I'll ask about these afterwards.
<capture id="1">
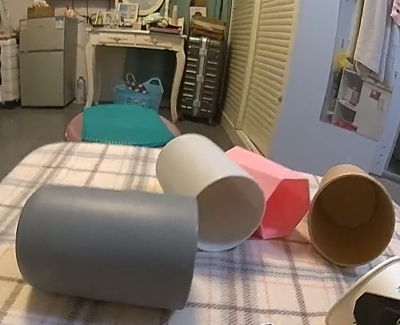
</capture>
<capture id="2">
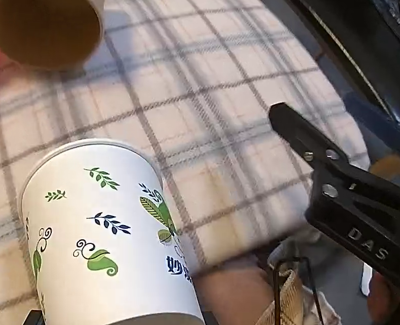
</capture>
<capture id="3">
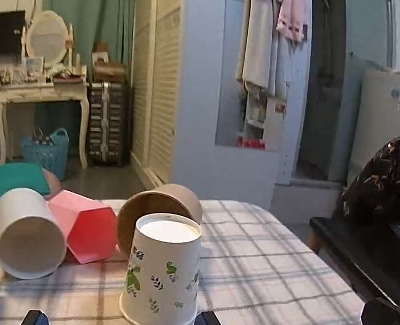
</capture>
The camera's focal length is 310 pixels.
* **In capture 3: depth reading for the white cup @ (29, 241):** 25.8 centimeters
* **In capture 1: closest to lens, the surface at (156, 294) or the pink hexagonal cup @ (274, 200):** the surface at (156, 294)
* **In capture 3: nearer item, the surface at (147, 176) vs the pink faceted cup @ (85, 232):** the pink faceted cup @ (85, 232)
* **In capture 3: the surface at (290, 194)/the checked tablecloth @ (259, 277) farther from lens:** the surface at (290, 194)
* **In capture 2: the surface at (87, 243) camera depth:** 8.9 centimeters
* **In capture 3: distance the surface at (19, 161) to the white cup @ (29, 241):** 250.4 centimeters
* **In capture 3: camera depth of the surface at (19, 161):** 236.1 centimeters
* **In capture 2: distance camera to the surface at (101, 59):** 23.9 centimeters
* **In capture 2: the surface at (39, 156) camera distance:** 19.3 centimeters
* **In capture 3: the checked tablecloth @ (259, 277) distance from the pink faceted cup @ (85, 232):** 19.8 centimeters
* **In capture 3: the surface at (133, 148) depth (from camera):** 256.5 centimeters
